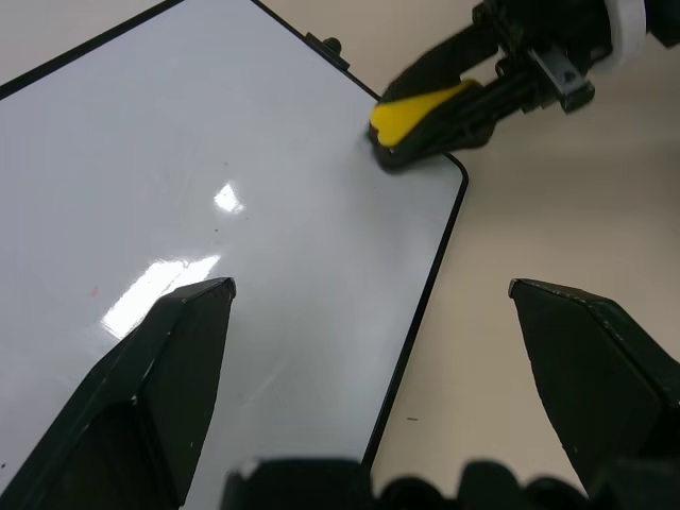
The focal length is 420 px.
Input: Estimate the distance from the camera to the eraser @ column 417, row 116.
[A] 19.9 centimetres
[B] 12.0 centimetres
Output: A
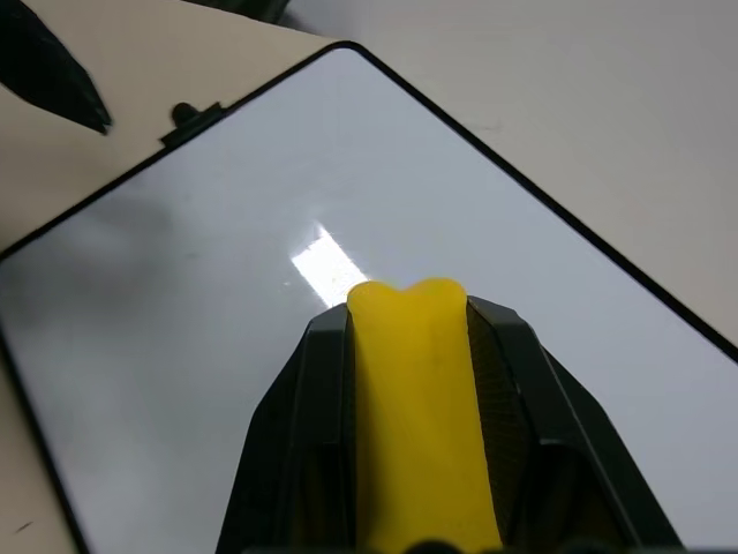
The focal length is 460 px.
Input: Estimate the distance from the camera to the yellow eraser @ column 421, row 404.
[A] 14.2 centimetres
[B] 8.8 centimetres
[C] 3.4 centimetres
[D] 5.4 centimetres
Output: B
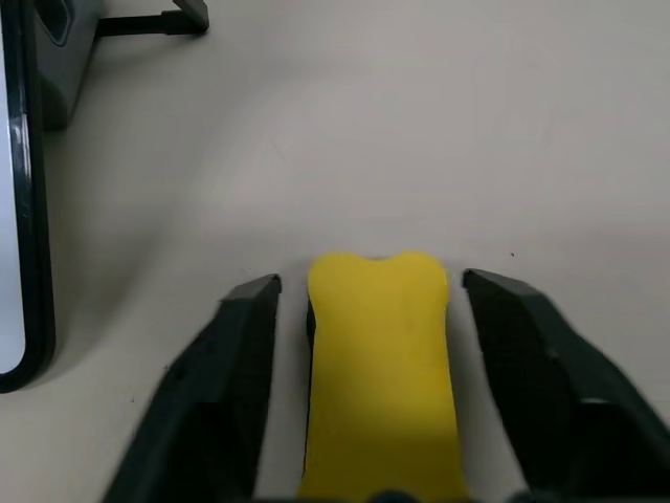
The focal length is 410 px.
Input: Estimate the distance from the camera to the eraser @ column 379, row 368.
[A] 8.7 centimetres
[B] 4.0 centimetres
Output: A
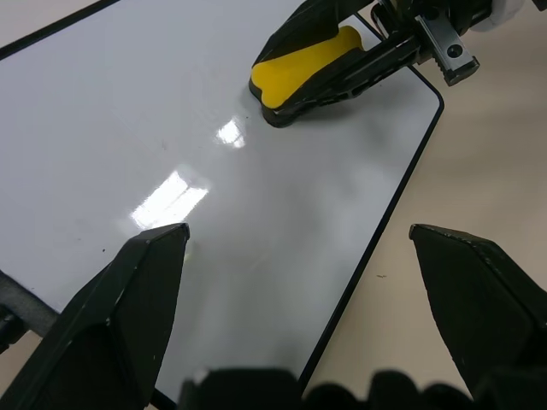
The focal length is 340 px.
Input: Estimate the distance from the camera to pixel column 338, row 48.
[A] 16.5 centimetres
[B] 3.0 centimetres
[C] 5.3 centimetres
[D] 9.4 centimetres
Output: A
